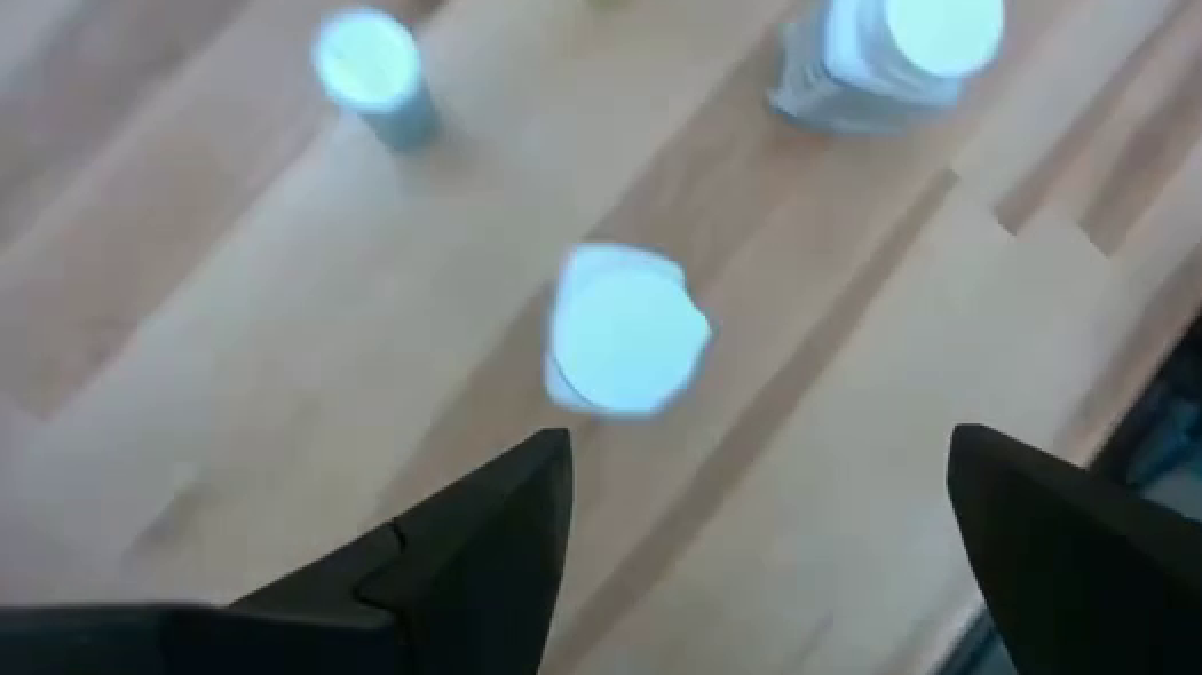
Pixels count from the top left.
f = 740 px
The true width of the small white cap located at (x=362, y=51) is 2.5 cm.
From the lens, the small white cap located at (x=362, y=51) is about 19.2 cm away.
